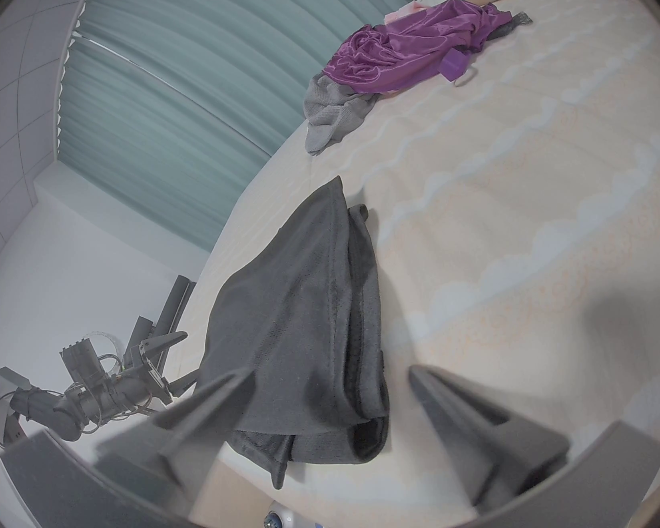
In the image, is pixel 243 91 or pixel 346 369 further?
pixel 243 91

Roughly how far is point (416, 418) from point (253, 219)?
0.584m

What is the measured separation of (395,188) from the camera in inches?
6.32

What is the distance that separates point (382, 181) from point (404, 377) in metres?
0.158

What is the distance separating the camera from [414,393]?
79 millimetres

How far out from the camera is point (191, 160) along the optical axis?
1539 millimetres

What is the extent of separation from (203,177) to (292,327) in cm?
213.0

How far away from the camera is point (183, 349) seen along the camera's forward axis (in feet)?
1.689

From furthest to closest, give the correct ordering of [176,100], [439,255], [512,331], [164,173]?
[164,173], [176,100], [439,255], [512,331]

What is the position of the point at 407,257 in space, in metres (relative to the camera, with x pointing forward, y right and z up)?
(0.122, 0.047, 0.004)

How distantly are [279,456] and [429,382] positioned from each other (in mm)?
105

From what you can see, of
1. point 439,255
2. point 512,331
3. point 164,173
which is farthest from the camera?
point 164,173

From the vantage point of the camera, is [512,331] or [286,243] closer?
[512,331]

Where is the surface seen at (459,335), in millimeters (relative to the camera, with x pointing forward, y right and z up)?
(79, 56, -31)

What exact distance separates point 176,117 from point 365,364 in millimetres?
2106

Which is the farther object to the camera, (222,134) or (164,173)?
(164,173)

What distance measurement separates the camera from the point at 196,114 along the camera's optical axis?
1240mm

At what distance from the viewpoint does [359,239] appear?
5.81 inches

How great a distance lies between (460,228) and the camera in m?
0.103

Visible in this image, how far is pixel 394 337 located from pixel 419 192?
0.101 m

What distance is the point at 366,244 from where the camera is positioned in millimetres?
144

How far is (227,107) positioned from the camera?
1234mm

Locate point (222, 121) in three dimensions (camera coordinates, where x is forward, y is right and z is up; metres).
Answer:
(1.312, -0.836, 1.120)
